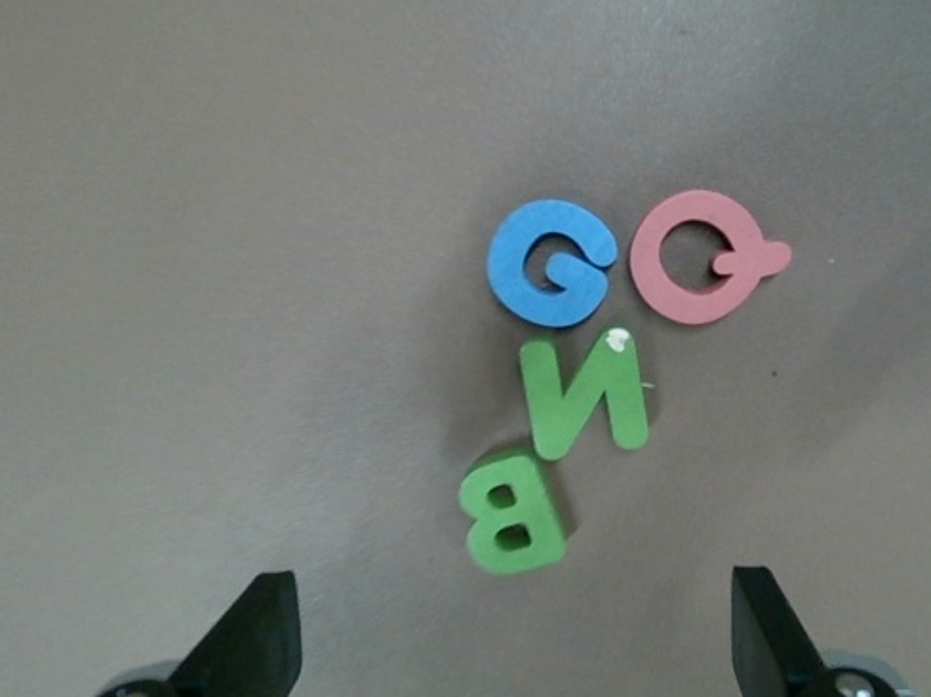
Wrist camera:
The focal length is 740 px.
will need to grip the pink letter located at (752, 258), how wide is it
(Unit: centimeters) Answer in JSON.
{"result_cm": 3.2}

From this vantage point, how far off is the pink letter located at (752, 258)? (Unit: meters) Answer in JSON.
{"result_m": 0.180}

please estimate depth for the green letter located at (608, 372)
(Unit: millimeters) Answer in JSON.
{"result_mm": 187}

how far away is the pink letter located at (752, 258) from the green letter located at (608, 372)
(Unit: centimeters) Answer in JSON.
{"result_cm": 4.6}

